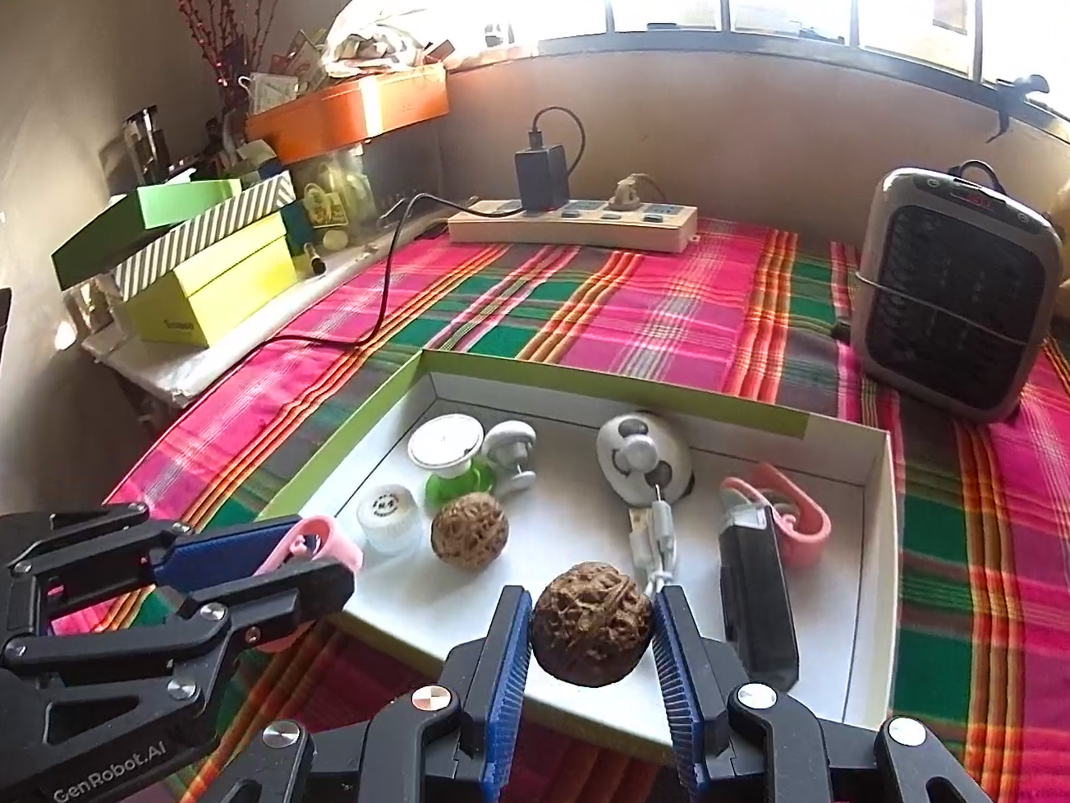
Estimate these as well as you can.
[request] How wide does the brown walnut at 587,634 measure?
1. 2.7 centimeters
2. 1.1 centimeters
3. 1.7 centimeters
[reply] 1
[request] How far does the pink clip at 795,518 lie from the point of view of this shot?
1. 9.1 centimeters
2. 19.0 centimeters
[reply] 2
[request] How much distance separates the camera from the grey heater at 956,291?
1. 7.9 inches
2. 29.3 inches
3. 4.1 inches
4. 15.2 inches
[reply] 1
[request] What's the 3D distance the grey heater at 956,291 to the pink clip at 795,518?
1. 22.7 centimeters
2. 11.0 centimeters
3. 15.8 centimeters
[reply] 3
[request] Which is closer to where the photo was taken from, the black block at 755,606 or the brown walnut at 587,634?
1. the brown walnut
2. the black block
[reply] 1
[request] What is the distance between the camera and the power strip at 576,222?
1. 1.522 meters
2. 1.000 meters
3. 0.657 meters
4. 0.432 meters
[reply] 4
